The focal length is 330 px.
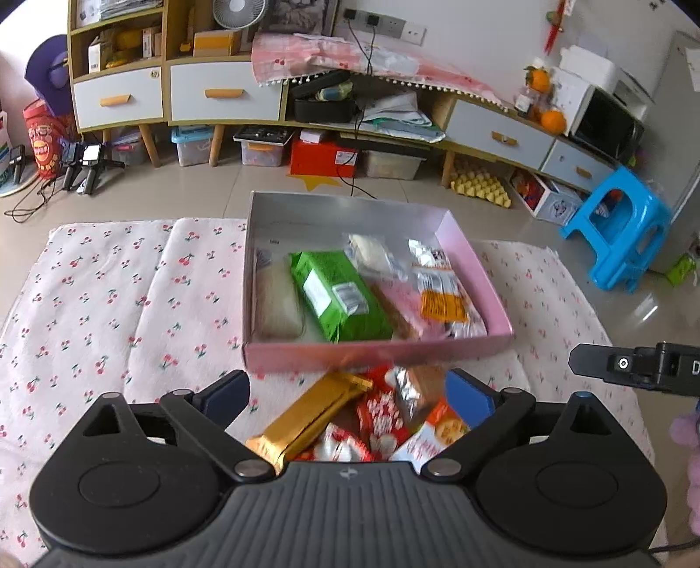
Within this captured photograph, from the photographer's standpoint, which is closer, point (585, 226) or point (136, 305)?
point (136, 305)

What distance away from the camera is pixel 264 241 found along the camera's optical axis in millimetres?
325

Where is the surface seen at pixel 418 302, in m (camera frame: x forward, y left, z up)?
(0.309, -0.069, -0.005)

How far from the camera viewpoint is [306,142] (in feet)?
3.240

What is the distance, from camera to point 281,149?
1.015 metres

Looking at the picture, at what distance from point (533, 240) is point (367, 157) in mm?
719

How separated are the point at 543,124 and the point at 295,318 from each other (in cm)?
125.1

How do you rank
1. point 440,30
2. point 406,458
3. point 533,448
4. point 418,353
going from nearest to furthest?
point 533,448 < point 406,458 < point 418,353 < point 440,30

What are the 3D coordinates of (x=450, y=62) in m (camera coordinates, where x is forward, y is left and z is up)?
(0.992, -0.411, 0.926)

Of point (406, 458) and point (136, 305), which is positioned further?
point (136, 305)

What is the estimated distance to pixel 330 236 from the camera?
38.3cm

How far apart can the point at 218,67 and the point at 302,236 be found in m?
0.777

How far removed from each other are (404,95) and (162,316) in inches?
40.40

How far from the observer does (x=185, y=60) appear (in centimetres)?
68.9

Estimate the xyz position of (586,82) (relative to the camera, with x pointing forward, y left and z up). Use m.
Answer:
(0.760, -0.903, 0.804)

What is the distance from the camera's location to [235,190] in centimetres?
95.8

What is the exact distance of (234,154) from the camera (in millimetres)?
1078

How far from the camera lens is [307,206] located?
36.6 centimetres

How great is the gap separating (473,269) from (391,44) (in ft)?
3.558

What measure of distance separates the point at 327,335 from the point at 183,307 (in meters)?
0.143

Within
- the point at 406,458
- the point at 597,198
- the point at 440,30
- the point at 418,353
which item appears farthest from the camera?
the point at 597,198

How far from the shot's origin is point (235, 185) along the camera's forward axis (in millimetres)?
975

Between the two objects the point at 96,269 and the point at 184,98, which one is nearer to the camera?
the point at 96,269
